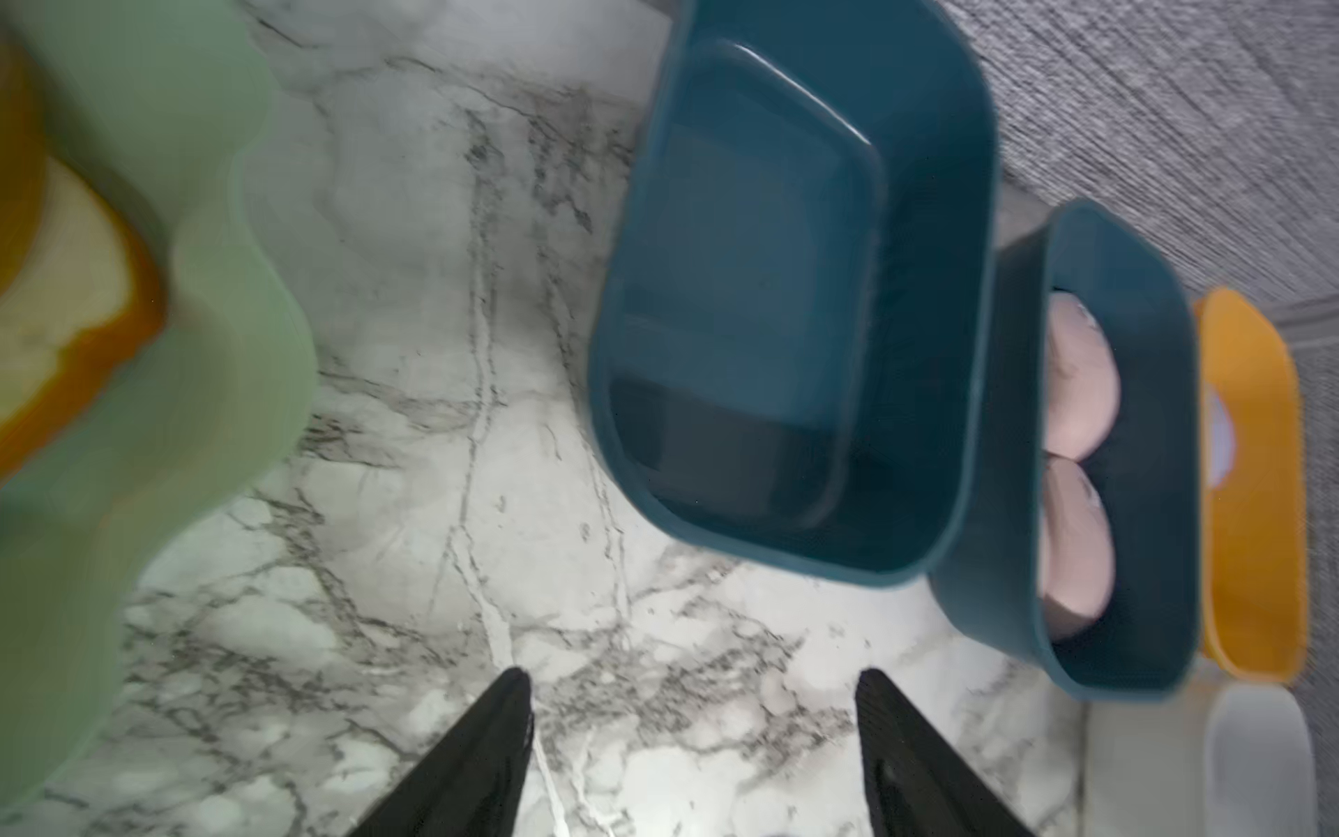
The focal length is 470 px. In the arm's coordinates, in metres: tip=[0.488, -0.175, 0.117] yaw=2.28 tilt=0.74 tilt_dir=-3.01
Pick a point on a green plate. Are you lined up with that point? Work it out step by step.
Green plate: pixel (155, 77)
Going straight down, the gripper lands at: (570, 594)
Offset right in the image ≈ -0.112 m
Offset up in the image ≈ 0.129 m
Image right, in the arm's axes = (cos(yaw), sin(yaw)) = (cos(2.28), sin(2.28)) = (-0.651, 0.759)
Image up, in the arm's axes = (-sin(yaw), cos(yaw)) = (-0.759, -0.651)
Move = offset right × image right + offset up × image up = -0.112 × (-0.651, 0.759) + 0.129 × (-0.759, -0.651) = (-0.025, -0.169) m
New position = tip + move = (0.488, -0.175) + (-0.025, -0.169) = (0.463, -0.344) m
Length of the move = √((-0.025)² + (-0.169)²) = 0.171 m
Lined up (within 0.02 m)? 0.171 ≥ 0.02, so no
